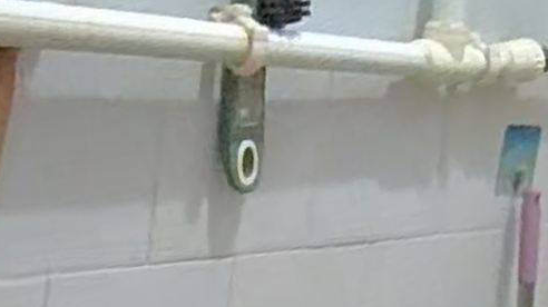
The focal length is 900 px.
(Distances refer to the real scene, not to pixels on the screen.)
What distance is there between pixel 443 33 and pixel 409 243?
201mm

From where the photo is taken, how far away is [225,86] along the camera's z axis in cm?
61.9

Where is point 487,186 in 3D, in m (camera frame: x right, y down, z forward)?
(0.204, 0.031, 0.866)

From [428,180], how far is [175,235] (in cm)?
27.5

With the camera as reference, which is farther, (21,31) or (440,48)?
(440,48)

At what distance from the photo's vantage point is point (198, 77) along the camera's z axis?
608 millimetres

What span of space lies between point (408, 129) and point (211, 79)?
0.726 feet

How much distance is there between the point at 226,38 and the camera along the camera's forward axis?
559mm

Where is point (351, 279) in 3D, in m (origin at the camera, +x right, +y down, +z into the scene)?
(0.067, 0.109, 0.777)

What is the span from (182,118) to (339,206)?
18.5 centimetres

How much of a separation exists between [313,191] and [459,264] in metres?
0.22

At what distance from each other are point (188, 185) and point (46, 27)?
17.6cm

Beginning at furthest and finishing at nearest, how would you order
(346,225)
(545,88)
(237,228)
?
(545,88)
(346,225)
(237,228)

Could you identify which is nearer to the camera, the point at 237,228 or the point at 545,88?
the point at 237,228

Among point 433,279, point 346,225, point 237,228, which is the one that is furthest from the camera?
point 433,279

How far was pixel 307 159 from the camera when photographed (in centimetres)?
69.6

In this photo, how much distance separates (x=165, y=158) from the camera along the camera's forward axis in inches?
23.93

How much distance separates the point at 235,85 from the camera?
61.7cm

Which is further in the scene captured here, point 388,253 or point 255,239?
point 388,253

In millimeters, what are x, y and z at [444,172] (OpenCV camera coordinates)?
(155, 18, 817)

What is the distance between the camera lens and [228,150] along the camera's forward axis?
0.62 meters

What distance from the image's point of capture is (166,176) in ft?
2.01

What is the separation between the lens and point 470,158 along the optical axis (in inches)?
32.97
